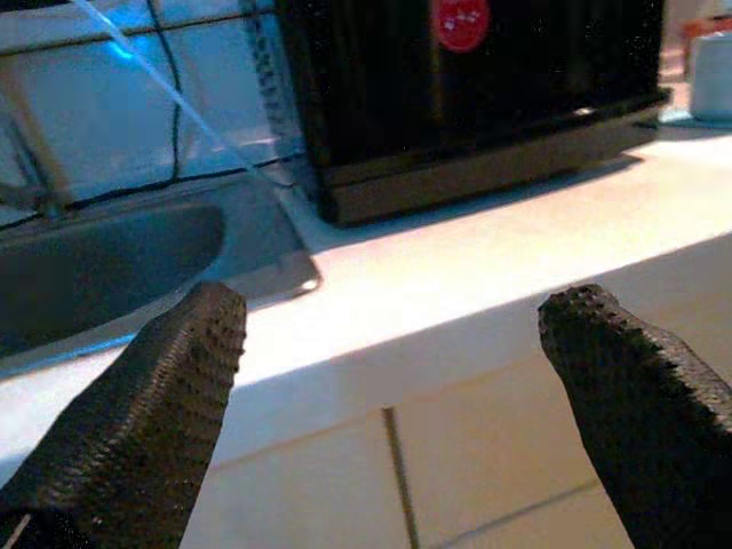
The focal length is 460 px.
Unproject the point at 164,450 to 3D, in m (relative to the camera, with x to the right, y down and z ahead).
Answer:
(-0.028, 0.025, 0.063)

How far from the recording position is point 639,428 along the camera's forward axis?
0.070 meters

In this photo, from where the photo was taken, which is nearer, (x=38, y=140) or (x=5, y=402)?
(x=5, y=402)

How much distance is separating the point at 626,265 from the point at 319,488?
0.187 m

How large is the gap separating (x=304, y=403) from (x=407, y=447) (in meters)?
0.072

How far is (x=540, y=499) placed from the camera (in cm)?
28.3

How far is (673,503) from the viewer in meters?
0.063

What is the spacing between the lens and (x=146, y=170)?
0.639 meters

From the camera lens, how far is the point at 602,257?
0.233m

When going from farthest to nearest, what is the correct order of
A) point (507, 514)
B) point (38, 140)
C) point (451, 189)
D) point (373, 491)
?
point (38, 140) → point (451, 189) → point (507, 514) → point (373, 491)

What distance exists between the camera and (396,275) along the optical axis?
0.253 m

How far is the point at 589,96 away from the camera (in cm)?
37.4

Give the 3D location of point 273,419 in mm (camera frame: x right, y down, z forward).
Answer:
(-39, 64, 193)

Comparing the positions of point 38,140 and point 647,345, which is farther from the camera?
point 38,140

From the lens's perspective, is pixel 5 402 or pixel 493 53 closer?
pixel 5 402

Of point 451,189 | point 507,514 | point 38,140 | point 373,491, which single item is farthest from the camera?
point 38,140

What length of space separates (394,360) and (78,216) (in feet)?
1.814

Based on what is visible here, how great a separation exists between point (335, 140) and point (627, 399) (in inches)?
10.45

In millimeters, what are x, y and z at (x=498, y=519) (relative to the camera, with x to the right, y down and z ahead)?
(82, 155, 281)

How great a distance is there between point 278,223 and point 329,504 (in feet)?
0.733

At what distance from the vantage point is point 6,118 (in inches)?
21.36

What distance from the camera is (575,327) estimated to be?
0.087 metres
